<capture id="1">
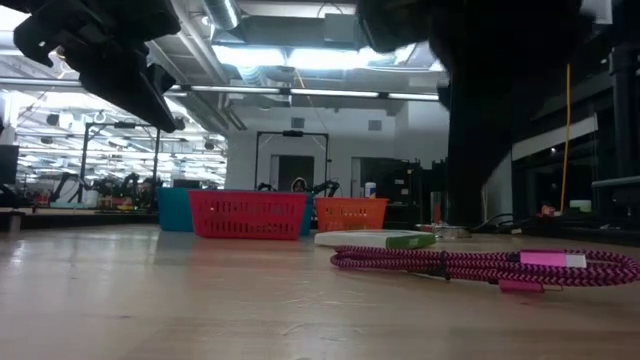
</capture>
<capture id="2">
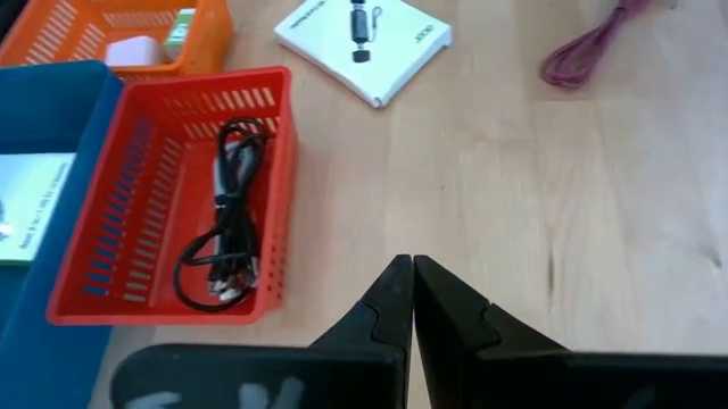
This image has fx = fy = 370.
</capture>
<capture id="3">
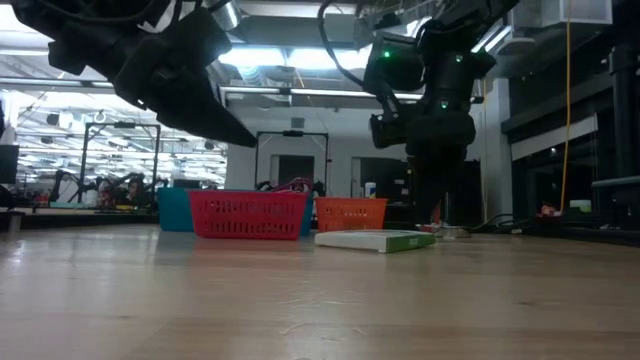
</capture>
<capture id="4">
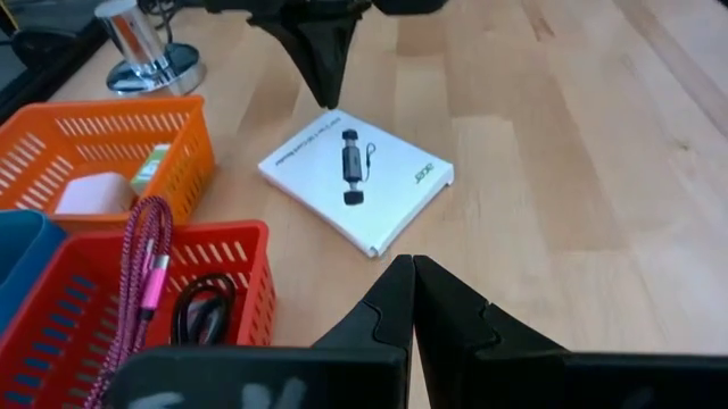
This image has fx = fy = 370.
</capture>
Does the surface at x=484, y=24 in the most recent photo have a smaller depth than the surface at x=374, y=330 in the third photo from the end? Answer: no
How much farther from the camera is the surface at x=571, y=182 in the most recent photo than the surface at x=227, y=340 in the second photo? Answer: 37 mm
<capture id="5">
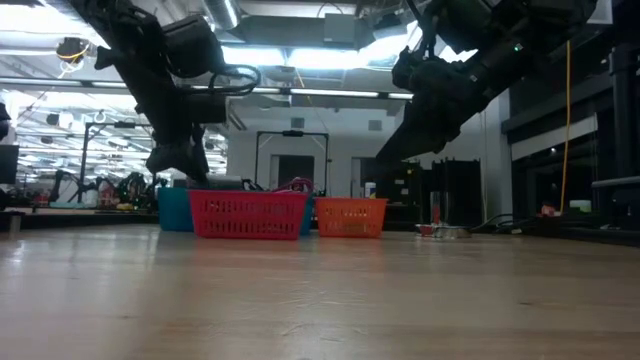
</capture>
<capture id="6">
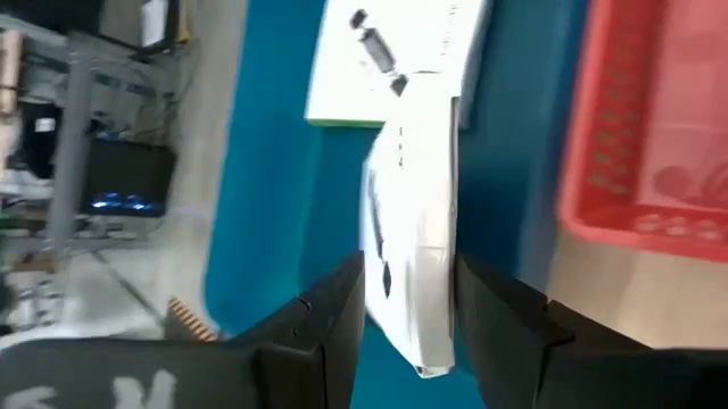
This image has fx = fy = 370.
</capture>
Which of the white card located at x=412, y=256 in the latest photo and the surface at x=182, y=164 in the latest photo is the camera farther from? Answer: the surface at x=182, y=164 in the latest photo
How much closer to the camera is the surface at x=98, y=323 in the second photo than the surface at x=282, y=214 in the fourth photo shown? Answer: 82 mm
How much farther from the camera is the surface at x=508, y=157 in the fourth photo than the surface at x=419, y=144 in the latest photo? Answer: 164 mm
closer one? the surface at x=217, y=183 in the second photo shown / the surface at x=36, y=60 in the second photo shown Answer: the surface at x=217, y=183 in the second photo shown
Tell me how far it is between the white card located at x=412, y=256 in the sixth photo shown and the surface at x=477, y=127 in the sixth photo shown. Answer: 97 mm
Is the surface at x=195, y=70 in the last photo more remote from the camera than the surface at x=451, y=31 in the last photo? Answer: yes
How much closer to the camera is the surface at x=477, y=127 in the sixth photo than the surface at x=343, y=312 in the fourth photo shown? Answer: 28 mm
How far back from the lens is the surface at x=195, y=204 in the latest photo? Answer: 2018 mm
